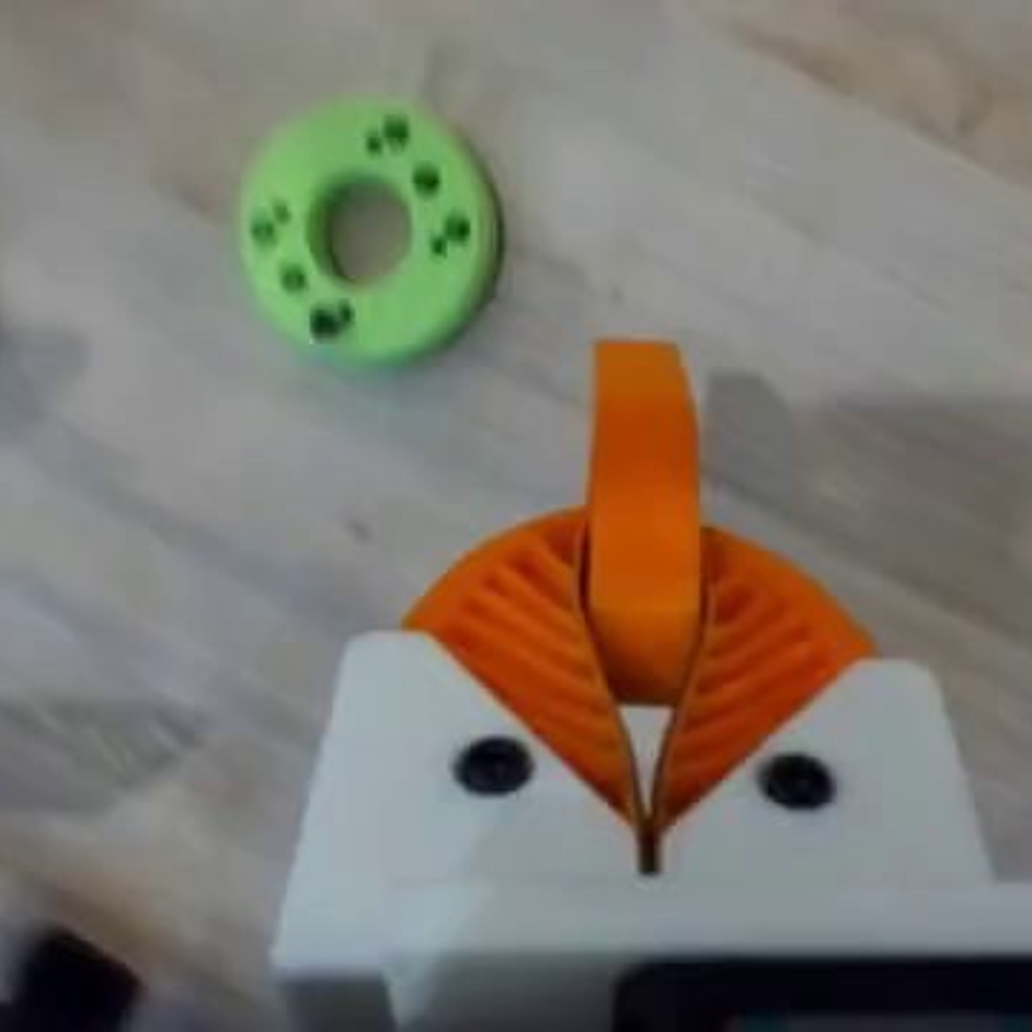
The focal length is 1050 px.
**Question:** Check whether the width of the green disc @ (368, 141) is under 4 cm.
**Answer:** No.

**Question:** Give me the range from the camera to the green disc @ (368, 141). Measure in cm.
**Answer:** 35.9

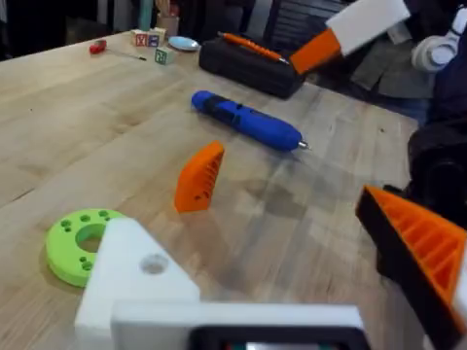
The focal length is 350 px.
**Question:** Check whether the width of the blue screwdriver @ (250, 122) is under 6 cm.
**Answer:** Yes.

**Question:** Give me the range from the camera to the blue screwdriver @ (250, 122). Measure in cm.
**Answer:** 58.3

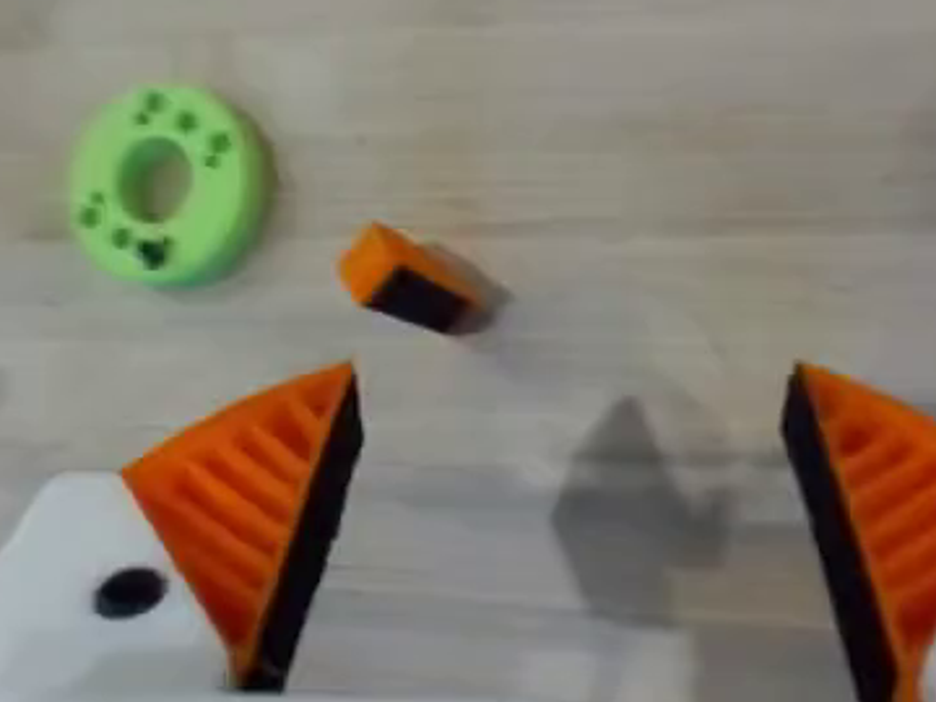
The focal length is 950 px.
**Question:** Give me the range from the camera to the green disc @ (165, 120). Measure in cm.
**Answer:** 40.9

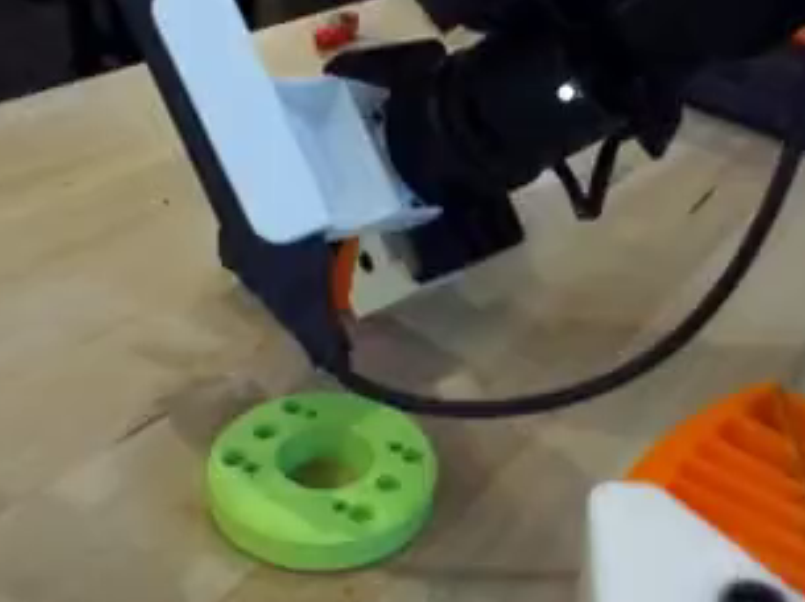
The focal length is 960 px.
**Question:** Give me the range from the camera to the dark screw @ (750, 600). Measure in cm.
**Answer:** 11.4

